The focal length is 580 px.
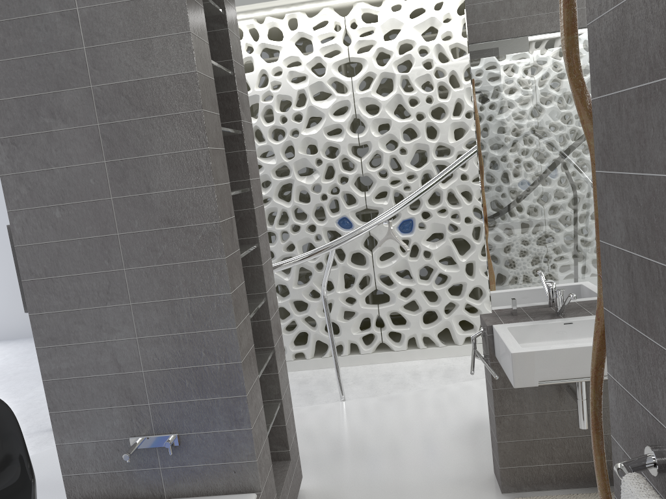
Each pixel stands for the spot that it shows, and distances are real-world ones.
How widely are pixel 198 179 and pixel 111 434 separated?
107 cm

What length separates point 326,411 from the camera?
398 cm

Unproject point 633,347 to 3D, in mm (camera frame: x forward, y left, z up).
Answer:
(1003, -523, -170)

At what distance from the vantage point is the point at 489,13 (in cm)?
258

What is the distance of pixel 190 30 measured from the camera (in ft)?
6.54

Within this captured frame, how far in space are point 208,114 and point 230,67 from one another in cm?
57

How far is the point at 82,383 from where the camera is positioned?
7.33 feet

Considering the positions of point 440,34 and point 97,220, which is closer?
point 97,220

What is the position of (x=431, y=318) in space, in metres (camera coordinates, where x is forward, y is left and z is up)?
(6.06, -1.04, -0.73)

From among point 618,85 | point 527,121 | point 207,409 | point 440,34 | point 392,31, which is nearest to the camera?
point 618,85

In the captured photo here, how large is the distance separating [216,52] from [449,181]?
112 inches

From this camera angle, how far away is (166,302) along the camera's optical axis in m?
2.15

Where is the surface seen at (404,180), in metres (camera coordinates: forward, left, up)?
(4.94, -0.62, 0.59)

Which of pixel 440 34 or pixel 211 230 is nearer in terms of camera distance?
pixel 211 230

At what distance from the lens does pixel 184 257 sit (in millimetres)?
2122

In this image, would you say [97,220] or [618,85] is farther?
[97,220]

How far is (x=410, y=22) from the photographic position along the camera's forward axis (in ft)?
15.6

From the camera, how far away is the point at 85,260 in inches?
84.8

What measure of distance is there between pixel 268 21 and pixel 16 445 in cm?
368

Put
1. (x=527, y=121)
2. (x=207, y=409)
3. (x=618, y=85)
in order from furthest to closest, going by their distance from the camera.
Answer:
(x=527, y=121)
(x=207, y=409)
(x=618, y=85)

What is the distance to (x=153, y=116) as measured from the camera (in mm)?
2049

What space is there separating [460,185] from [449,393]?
1.81 metres

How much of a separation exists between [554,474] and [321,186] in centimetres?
302
